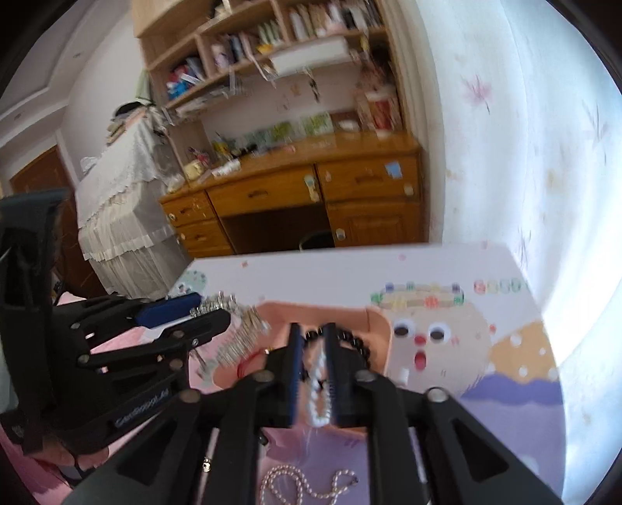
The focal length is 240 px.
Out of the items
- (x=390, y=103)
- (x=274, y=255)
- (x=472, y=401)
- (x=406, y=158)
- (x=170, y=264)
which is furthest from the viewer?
(x=170, y=264)

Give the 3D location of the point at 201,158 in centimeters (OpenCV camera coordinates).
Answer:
(-64.2, -63.3, 117.3)

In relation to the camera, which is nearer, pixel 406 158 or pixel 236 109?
pixel 406 158

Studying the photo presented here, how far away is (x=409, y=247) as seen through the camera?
0.376 metres

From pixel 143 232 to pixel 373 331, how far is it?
4.234 ft

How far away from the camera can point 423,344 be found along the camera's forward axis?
0.799ft

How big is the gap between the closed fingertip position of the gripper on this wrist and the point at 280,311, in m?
0.179

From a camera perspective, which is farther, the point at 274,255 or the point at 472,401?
the point at 274,255

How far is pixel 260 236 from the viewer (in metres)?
1.267

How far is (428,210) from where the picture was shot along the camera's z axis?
67.2 cm

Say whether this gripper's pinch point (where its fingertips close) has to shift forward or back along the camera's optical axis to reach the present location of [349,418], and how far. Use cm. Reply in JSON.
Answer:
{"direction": "back", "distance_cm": 6.3}

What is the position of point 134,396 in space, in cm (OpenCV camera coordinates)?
(-7.5, 5.4, 6.8)

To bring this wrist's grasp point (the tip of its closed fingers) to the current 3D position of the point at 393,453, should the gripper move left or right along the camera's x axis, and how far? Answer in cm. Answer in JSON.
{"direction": "right", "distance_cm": 1.9}

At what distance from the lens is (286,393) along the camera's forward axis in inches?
2.84

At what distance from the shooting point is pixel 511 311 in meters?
0.227

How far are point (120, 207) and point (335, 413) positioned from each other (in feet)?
5.105

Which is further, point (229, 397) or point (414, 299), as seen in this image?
point (414, 299)

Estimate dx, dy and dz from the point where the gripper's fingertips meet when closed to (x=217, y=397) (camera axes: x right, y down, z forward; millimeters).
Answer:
(-33, 8, -61)

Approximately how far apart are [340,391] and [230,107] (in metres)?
1.495

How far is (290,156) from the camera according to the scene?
816mm

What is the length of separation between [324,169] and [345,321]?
604 millimetres

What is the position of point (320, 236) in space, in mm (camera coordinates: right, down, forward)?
(48, -167, 1292)

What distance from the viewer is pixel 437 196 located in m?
0.494

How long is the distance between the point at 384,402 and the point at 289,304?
227mm

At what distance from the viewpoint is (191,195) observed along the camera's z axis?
93.8 centimetres

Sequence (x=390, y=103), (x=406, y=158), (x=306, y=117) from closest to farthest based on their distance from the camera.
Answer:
(x=406, y=158)
(x=390, y=103)
(x=306, y=117)

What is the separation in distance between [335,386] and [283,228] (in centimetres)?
132.9
